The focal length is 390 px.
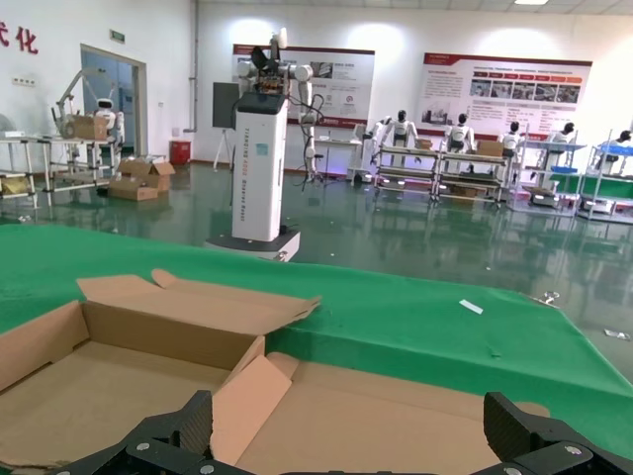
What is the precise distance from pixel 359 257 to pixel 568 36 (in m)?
5.15

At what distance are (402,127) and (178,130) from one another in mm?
3808

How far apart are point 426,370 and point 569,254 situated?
405.3 centimetres

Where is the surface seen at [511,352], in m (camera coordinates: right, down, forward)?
(0.273, 0.159, 0.543)

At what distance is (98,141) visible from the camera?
463.9 centimetres

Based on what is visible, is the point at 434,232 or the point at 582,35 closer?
the point at 434,232

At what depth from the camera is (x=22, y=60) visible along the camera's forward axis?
4.39m

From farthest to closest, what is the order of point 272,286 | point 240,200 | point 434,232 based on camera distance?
point 434,232
point 240,200
point 272,286

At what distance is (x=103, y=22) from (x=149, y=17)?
876 mm

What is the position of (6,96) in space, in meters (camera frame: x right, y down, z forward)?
(-3.493, -1.604, 4.288)

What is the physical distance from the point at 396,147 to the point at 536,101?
2.29 meters

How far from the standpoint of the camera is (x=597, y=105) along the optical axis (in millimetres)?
5701

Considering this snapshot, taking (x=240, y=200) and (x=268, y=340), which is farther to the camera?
(x=240, y=200)

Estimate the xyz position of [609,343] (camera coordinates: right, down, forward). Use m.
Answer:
(1.689, 0.604, 2.221)

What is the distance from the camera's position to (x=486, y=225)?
464.3cm

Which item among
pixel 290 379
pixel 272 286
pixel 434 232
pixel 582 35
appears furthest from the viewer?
pixel 582 35

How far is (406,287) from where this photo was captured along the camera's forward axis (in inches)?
29.12

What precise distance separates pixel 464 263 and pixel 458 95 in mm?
3785

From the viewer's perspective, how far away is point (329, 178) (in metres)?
6.50

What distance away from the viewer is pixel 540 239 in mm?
4215

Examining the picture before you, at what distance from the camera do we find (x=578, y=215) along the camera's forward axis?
18.068 ft

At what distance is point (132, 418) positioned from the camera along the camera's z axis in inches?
14.74
